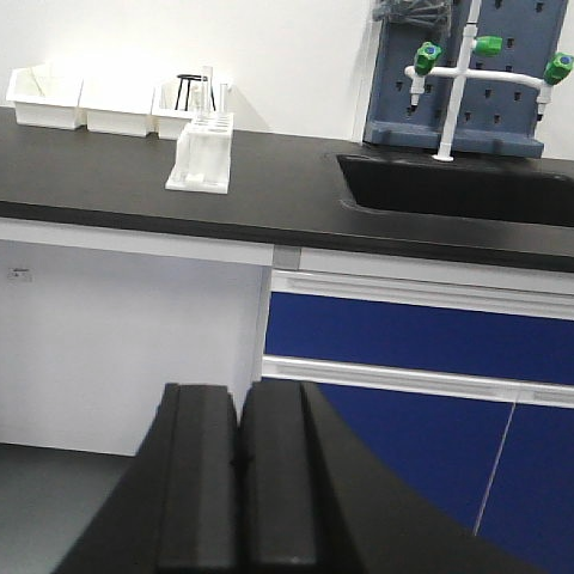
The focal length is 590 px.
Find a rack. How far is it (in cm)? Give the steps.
Pixel: (202, 157)
Opposite edges: (176, 149), (230, 153)
Span in the image = sqrt((230 - 176)**2 + (153 - 149)**2) = 54 px
Actual span ~ 8.7 cm
Depth = focal length * actual span / span in the image = 590 * 8.7 / 54 = 95.1 cm
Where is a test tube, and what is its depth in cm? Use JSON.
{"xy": [207, 90], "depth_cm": 136.8}
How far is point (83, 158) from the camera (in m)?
1.10
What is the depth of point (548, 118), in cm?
147.7
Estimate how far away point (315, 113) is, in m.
1.49
